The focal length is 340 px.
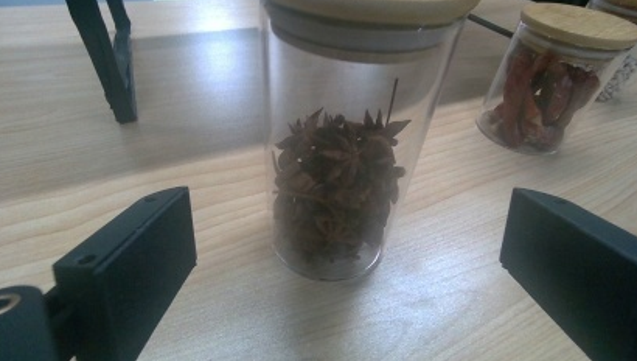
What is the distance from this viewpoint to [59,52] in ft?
1.050

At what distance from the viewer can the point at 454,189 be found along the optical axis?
0.207 metres

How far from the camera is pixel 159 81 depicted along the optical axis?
0.285 meters

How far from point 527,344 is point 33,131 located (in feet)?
1.010

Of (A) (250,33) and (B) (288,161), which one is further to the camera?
(A) (250,33)

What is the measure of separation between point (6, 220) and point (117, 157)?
0.061m

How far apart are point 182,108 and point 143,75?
72 mm

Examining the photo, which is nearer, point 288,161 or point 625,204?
point 288,161

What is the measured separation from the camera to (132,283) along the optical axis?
0.215 feet

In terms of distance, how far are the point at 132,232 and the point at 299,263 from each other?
0.092m

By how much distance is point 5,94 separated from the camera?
258 millimetres

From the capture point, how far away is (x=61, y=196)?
18.3 cm

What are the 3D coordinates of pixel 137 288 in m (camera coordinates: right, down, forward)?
(-0.036, 0.022, 0.067)

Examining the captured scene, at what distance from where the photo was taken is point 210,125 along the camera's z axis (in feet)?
0.791

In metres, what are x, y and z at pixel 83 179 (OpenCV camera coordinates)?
(-0.136, 0.000, 0.194)

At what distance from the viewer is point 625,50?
7.59 inches

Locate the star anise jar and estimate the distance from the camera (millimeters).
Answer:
(350, 139), 104 millimeters

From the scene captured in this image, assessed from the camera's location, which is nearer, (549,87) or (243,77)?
(549,87)
